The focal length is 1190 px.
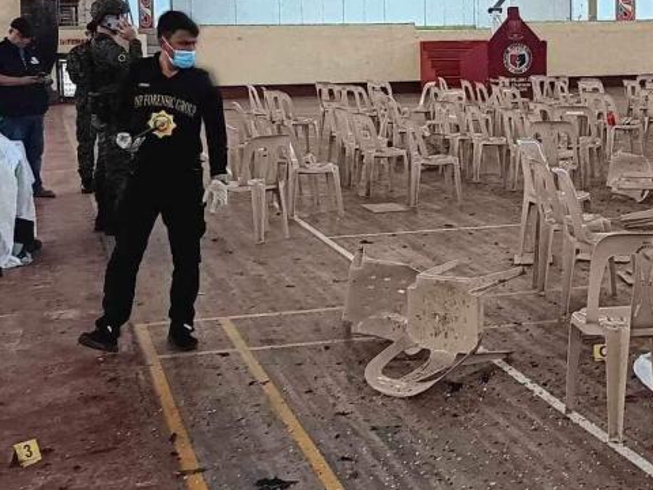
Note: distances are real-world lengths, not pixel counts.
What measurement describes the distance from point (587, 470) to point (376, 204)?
6275 millimetres

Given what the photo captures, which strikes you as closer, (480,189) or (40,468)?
(40,468)

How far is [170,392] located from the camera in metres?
5.22

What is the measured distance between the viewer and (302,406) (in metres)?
4.97

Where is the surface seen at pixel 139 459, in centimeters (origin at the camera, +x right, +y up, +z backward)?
(-66, -77, -447)

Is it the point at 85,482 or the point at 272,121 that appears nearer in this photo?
the point at 85,482

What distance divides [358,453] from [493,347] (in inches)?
57.8

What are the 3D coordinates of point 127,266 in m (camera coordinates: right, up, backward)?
(-0.92, -0.09, -5.76)

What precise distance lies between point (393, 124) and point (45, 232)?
370 cm

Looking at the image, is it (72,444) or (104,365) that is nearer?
(72,444)

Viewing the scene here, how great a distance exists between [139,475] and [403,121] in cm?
720

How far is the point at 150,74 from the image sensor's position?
5.61 m

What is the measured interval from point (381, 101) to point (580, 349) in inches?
308

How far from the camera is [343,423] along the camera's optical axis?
473cm

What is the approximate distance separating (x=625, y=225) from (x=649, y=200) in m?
2.36

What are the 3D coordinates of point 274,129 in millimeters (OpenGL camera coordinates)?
(-452, 1023, -10611)

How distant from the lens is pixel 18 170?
788 centimetres

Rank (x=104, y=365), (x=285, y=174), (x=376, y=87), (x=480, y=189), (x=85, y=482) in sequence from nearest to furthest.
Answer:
1. (x=85, y=482)
2. (x=104, y=365)
3. (x=285, y=174)
4. (x=480, y=189)
5. (x=376, y=87)

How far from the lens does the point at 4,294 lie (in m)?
7.19

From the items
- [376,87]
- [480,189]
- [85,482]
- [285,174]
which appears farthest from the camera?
[376,87]

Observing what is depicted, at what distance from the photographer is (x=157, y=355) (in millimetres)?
5781

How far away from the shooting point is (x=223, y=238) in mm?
8852

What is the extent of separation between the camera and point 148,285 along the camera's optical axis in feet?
24.2
